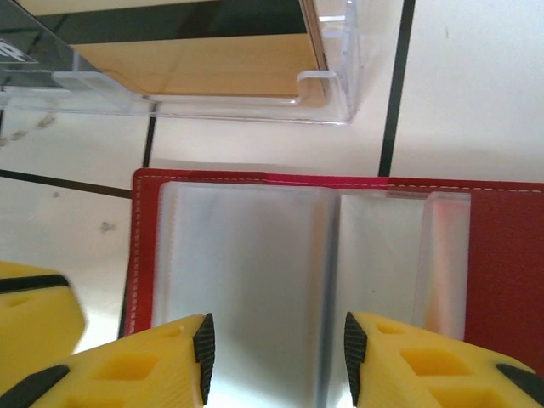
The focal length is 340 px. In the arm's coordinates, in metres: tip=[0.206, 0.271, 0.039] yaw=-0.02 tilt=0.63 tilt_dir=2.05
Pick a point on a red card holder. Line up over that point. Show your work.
Red card holder: at (505, 292)
Spot straight below the gripper: (298, 315)
Gap right in the picture ≈ 0.062 m
Gap up in the picture ≈ 0.008 m
Picture right, in the arm's axes = (cos(yaw), sin(yaw)) = (cos(-0.02), sin(-0.02)) = (1.000, -0.020)
Picture up, in the arm's axes = (-sin(yaw), cos(yaw)) = (0.020, 1.000)
Move = gap right × picture right + gap up × picture up = 0.062 × (1.000, -0.020) + 0.008 × (0.020, 1.000) = (0.062, 0.007) m
Target = tip + move = (0.206, 0.271) + (0.062, 0.007) = (0.268, 0.278) m
Distance to move = √(0.062² + 0.007²) = 0.062 m
Lined up before moving (within 0.02 m)? 0.062 ≥ 0.02, so no
